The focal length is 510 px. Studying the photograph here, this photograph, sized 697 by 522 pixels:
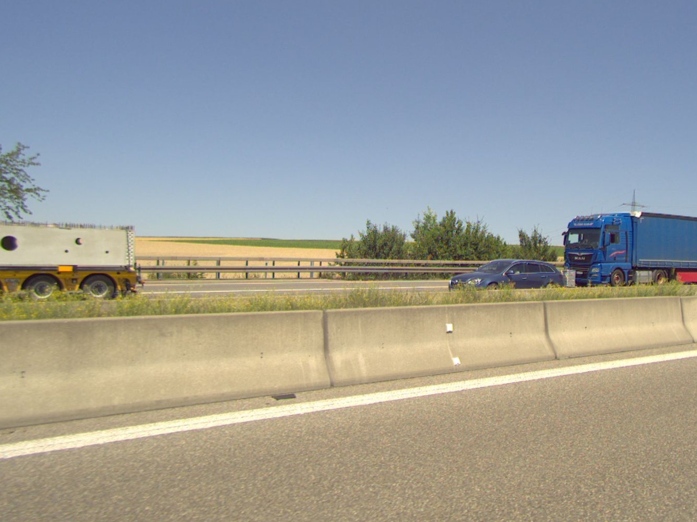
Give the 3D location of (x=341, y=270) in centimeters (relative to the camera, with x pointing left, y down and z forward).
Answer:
(33, 56, 3300)

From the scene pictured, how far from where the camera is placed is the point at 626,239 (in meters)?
25.9

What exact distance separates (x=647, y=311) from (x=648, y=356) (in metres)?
1.61

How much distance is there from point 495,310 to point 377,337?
189 centimetres

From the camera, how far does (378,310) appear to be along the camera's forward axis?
622 centimetres

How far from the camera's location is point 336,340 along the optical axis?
19.4 feet

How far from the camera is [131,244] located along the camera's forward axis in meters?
16.0

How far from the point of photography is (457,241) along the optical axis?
35.7 m

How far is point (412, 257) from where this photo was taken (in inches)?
1183

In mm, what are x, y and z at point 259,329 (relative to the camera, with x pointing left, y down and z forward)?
(924, 698, 5540)

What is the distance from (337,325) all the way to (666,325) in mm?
6344

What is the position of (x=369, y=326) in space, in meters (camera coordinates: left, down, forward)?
(-0.26, 0.76, 6.12)

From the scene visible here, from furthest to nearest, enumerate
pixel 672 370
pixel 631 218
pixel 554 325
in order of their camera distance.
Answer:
pixel 631 218, pixel 554 325, pixel 672 370

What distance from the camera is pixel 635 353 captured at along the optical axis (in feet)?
23.9

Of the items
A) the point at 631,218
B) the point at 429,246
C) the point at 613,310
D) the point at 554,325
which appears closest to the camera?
the point at 554,325

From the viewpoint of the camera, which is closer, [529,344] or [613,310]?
[529,344]

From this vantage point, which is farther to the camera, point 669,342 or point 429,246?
point 429,246

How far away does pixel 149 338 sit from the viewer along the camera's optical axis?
509 centimetres

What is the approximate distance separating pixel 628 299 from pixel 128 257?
13.6m

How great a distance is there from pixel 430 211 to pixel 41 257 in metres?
25.5

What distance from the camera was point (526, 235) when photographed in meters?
38.3

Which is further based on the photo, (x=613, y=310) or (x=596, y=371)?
(x=613, y=310)

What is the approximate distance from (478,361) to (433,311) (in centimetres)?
90
